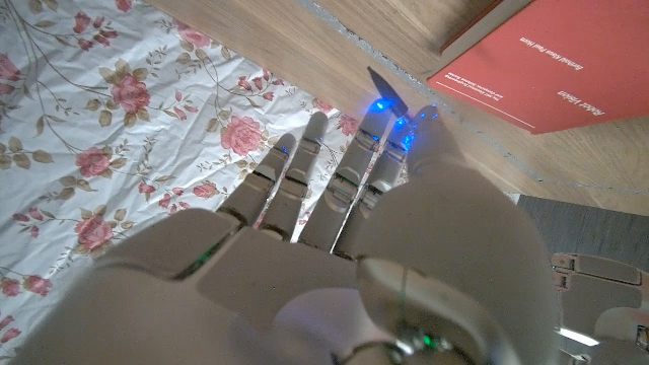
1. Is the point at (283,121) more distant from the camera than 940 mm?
no
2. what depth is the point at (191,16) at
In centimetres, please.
38 cm
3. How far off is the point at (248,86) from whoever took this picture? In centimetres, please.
48 cm
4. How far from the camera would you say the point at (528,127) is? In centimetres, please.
27 cm
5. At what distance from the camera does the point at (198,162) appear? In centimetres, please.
46 cm
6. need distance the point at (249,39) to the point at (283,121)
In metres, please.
0.17 m
